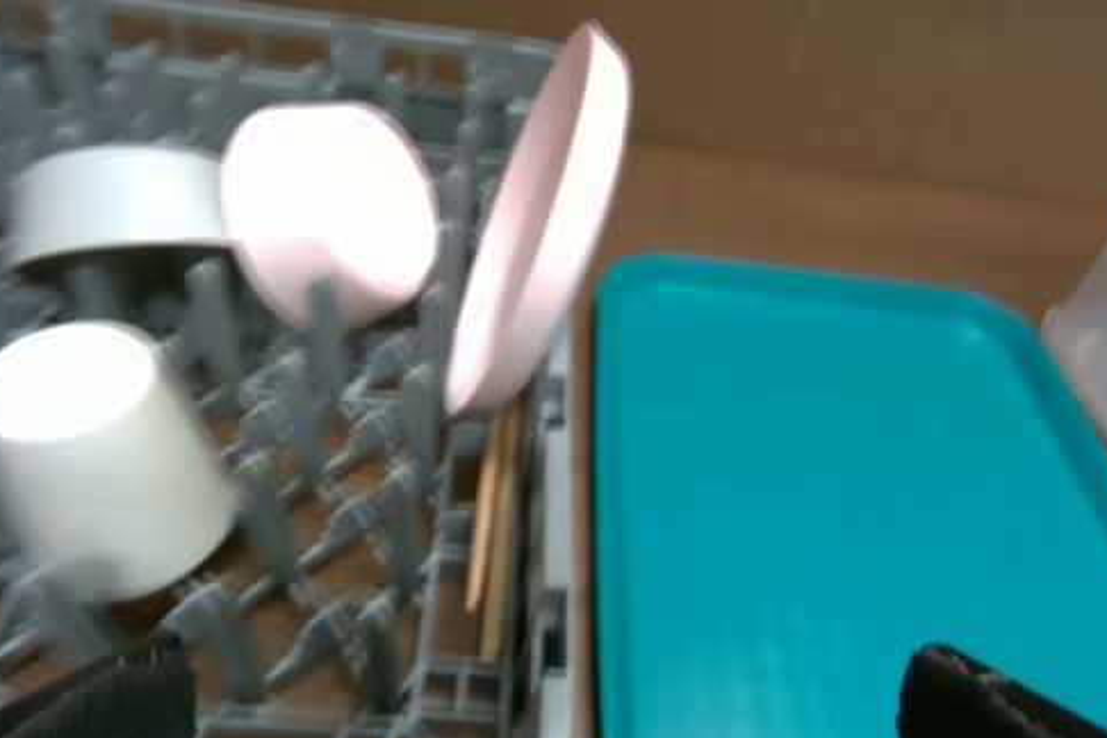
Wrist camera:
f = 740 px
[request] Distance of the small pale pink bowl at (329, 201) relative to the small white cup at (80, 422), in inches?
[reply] 5.7 in
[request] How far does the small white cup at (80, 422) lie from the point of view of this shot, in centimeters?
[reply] 23.9 cm
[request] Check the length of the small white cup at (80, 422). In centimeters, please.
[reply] 10.3 cm
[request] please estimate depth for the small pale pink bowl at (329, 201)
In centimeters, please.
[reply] 33.1 cm
